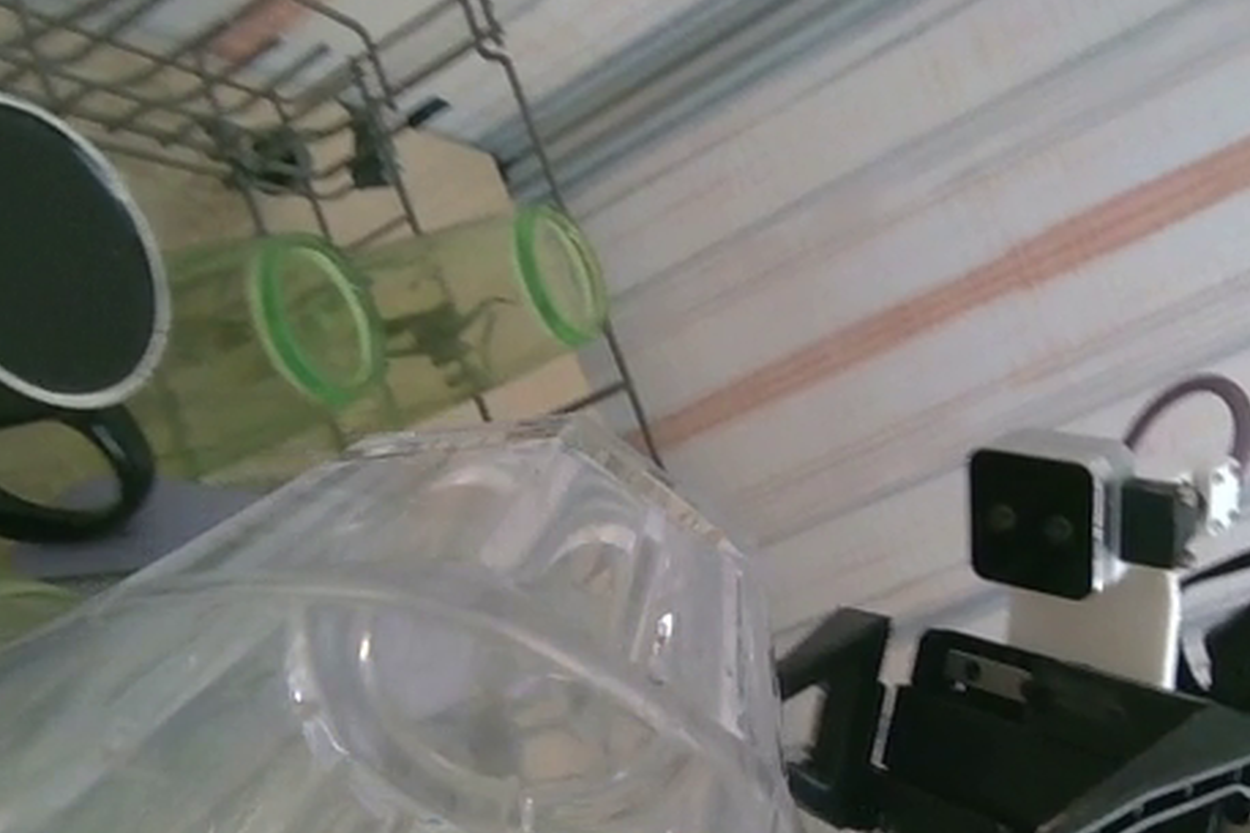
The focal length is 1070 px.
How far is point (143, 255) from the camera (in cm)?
30.1
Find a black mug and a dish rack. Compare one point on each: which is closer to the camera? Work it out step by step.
Black mug: at (47, 312), depth ~ 26.8 cm
Dish rack: at (285, 121), depth ~ 54.2 cm
Comparison: 26.8 < 54.2
Closer: black mug
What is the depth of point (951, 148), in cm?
80.1
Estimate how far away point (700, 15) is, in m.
0.794
